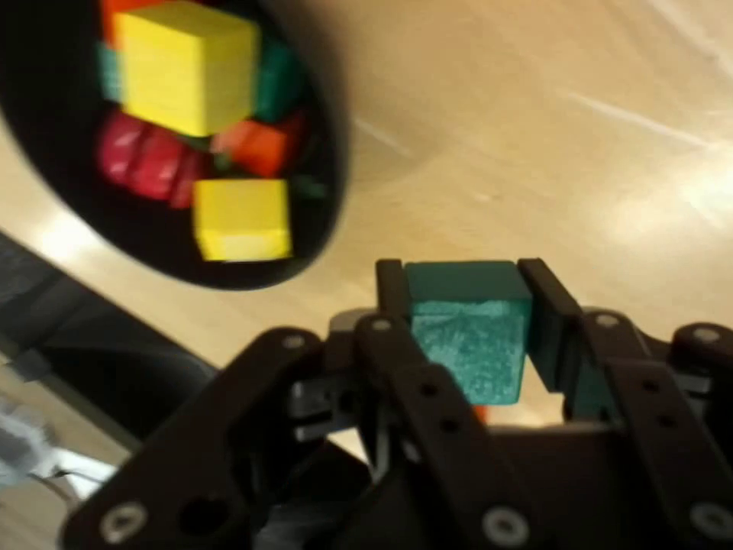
> Is the distance from the camera to the green cube at pixel [469, 335] smaller than the distance from the camera to the yellow blocks at pixel [190, 69]? (yes/no)
yes
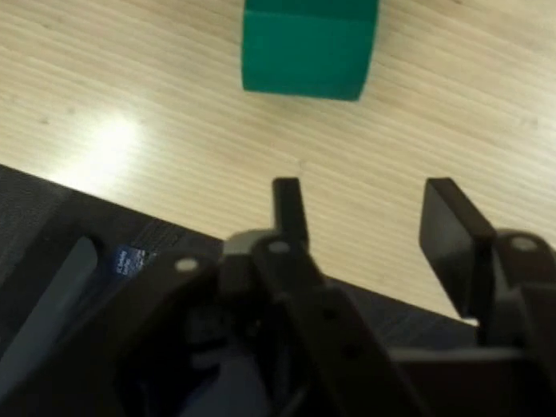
> Is the distance from the camera to the green block at pixel [310, 31] smaller than the distance from the camera to point [73, 272]? (yes/no)
yes
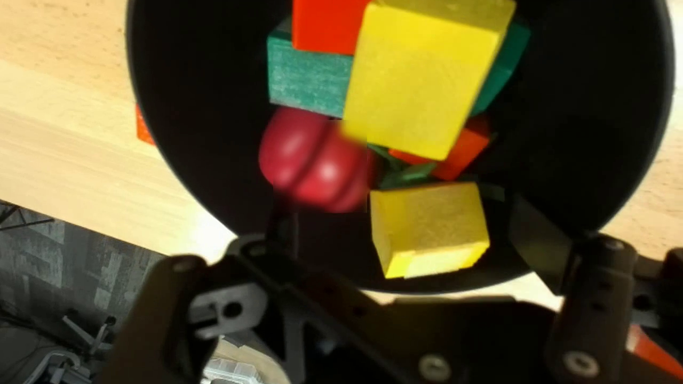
> Is the distance from the camera to point [344, 35] smaller than the distance from the camera to point [85, 30]? (yes/no)
yes
